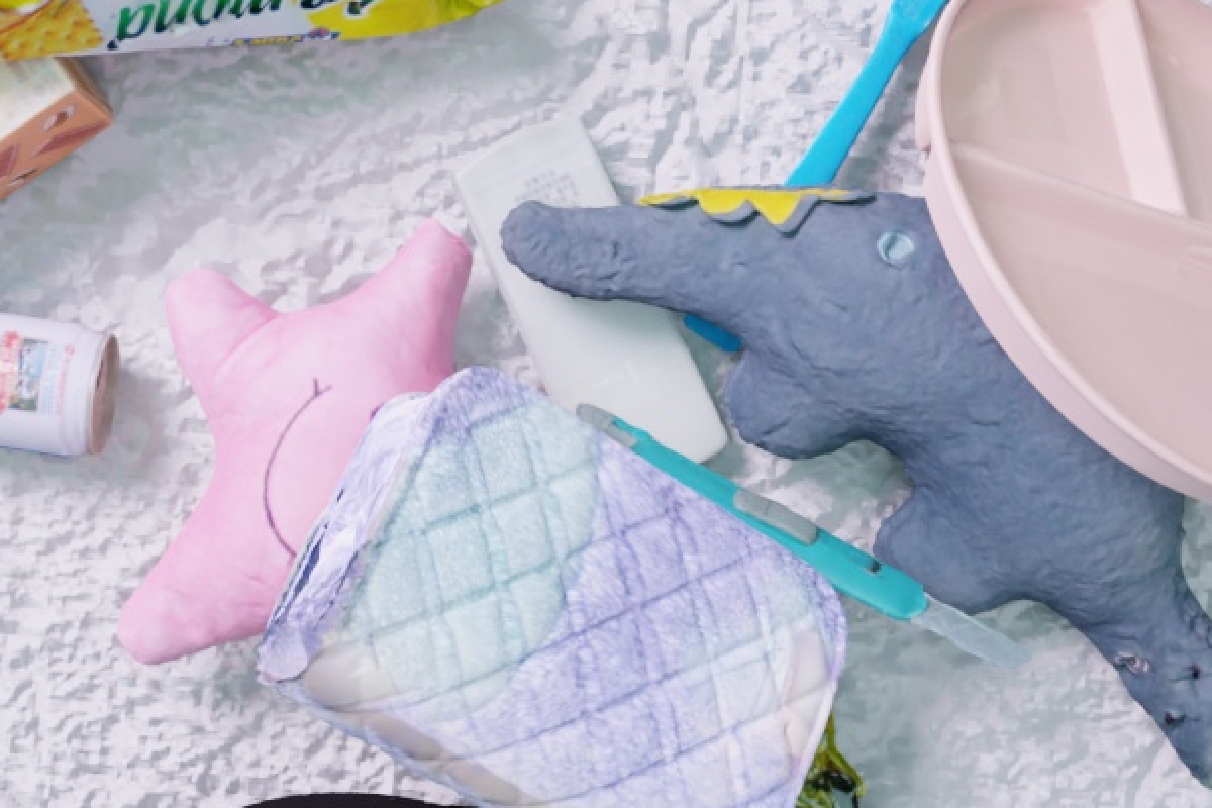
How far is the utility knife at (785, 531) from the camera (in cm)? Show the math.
Edge pixels: (581, 419), (1018, 665)
Actual span across the view ≈ 18.9 cm
Span in the image = sqrt((1018 - 581)^2 + (665 - 419)^2) = 501 px
Focal length ≈ 1850 px
Depth = focal length * actual span / span in the image = 1850 * 18.9 / 501 = 69.8 cm
